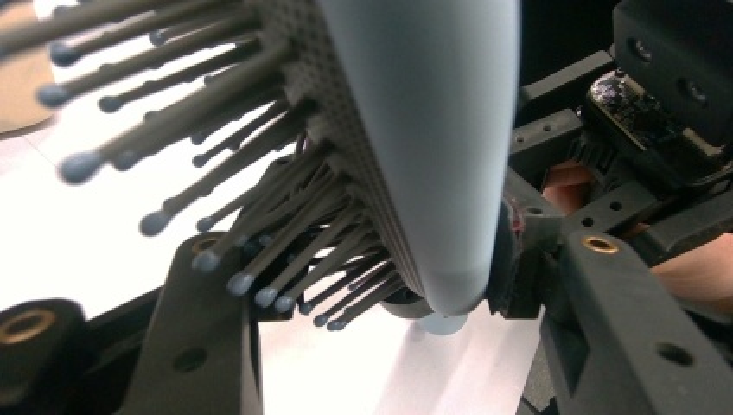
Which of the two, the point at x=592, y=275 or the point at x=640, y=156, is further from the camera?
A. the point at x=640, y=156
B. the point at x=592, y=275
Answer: A
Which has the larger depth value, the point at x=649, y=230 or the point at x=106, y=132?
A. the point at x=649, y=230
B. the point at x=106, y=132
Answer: B
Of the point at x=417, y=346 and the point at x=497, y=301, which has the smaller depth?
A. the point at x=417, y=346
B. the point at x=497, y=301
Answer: B
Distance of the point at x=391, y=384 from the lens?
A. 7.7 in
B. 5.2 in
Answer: A
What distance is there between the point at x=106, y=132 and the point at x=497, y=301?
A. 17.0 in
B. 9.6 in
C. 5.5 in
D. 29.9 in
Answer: B
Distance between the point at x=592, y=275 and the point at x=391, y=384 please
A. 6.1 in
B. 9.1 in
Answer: A
